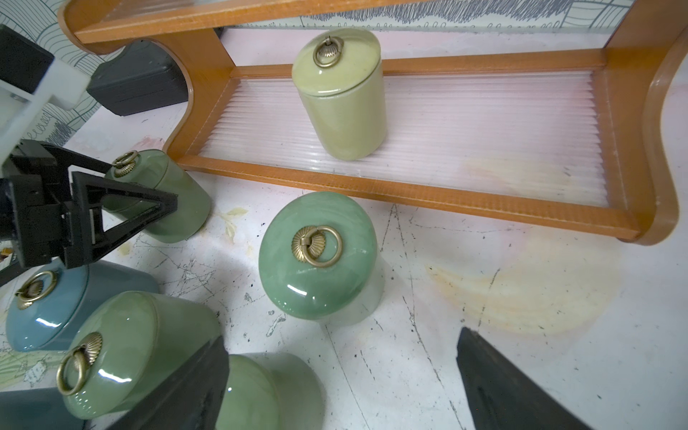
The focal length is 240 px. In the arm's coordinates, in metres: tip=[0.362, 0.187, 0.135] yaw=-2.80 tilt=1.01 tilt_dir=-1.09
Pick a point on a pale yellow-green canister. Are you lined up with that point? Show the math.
Pale yellow-green canister: at (342, 104)
Going straight down, the gripper lands at: (373, 355)
Error right in the image ≈ -0.005 m
Error up in the image ≈ 0.167 m
Image right, in the arm's axes = (cos(yaw), sin(yaw)) = (cos(-2.80), sin(-2.80)) = (-0.942, -0.335)
Image up, in the arm's axes = (-sin(yaw), cos(yaw)) = (0.335, -0.942)
Move = error right × image right + error up × image up = -0.005 × (-0.942, -0.335) + 0.167 × (0.335, -0.942) = (0.061, -0.156) m
Goal = tip + move = (0.362, 0.187) + (0.061, -0.156) = (0.423, 0.031) m
Length of the move = √(0.061² + (-0.156)²) = 0.168 m
Lined up (within 0.02 m)? 0.168 ≥ 0.02, so no
